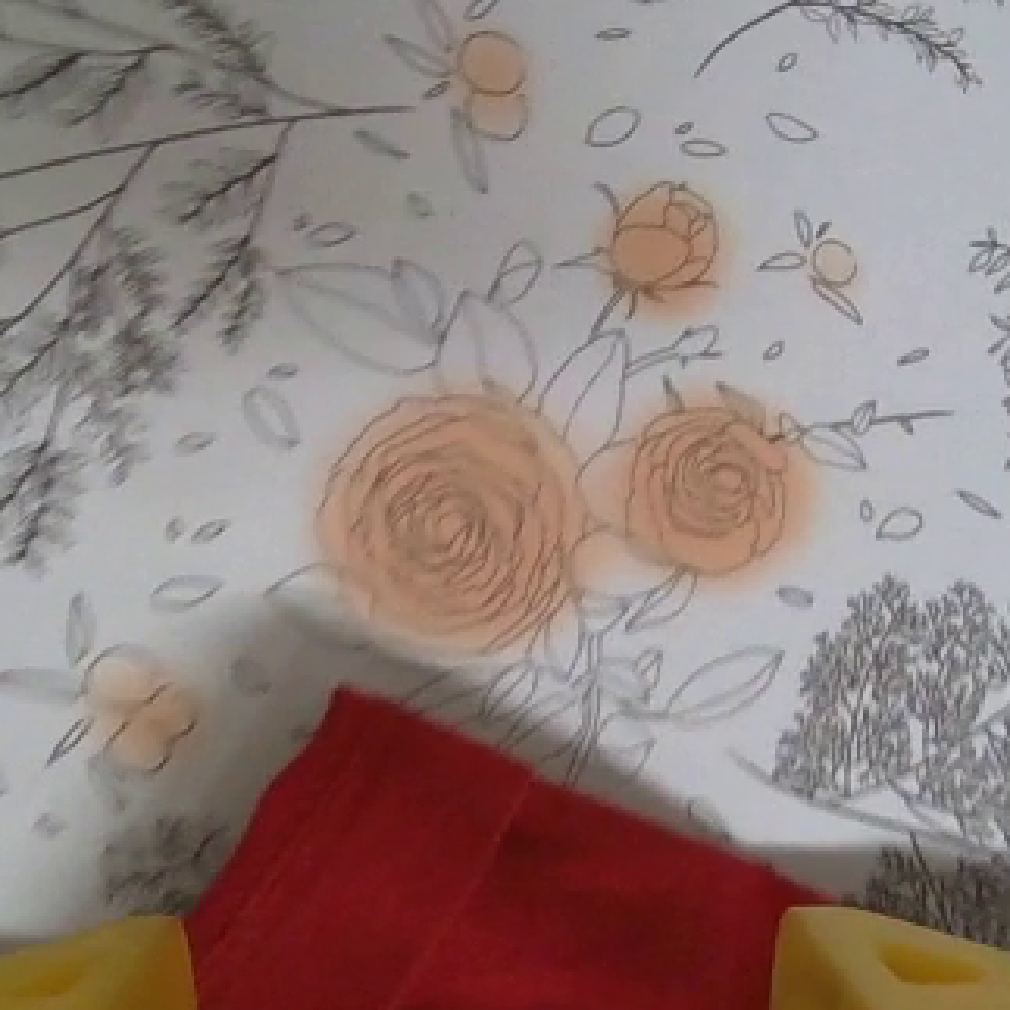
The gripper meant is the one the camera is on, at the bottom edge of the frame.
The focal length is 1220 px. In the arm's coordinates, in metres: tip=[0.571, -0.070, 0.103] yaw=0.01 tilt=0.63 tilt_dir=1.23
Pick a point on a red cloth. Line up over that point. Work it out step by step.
Red cloth: pixel (489, 989)
Where the gripper would land: (357, 851)
Gap right in the image ≈ 0.018 m
Gap up in the image ≈ -0.018 m
Image right, in the arm's axes = (cos(yaw), sin(yaw)) = (cos(0.01), sin(0.01)) = (1.000, 0.010)
Image up, in the arm's axes = (-sin(yaw), cos(yaw)) = (-0.010, 1.000)
Move = gap right · image right + gap up · image up = 0.018 · (1.000, 0.010) + (-0.018) · (-0.010, 1.000) = (0.018, -0.018) m
New position = tip + move = (0.571, -0.070) + (0.018, -0.018) = (0.589, -0.088) m
Length of the move = √(0.018² + (-0.018)²) = 0.025 m
Lined up already (within 0.02 m)? 0.025 ≥ 0.02, so no
